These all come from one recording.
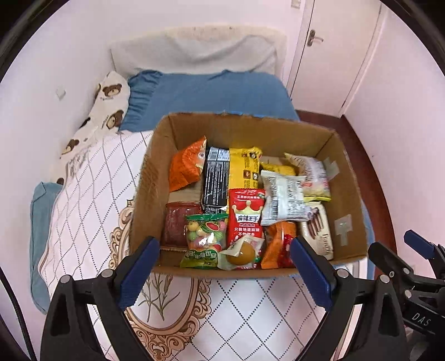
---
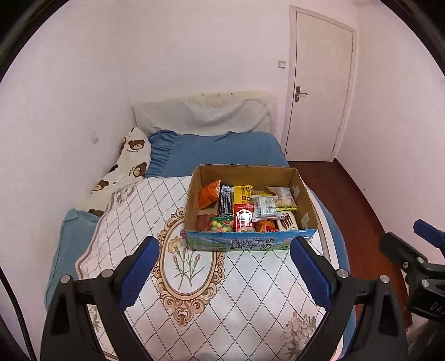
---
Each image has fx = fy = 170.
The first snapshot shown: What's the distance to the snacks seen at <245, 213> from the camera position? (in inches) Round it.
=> 10
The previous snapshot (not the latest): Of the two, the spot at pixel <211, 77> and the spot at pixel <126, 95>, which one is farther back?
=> spot at pixel <211, 77>
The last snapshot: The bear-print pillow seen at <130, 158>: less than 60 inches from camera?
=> Yes
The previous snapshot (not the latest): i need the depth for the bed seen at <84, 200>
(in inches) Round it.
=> 11
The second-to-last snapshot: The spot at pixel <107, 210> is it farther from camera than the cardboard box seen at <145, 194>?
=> Yes
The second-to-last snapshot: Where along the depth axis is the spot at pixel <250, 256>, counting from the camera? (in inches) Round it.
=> 9
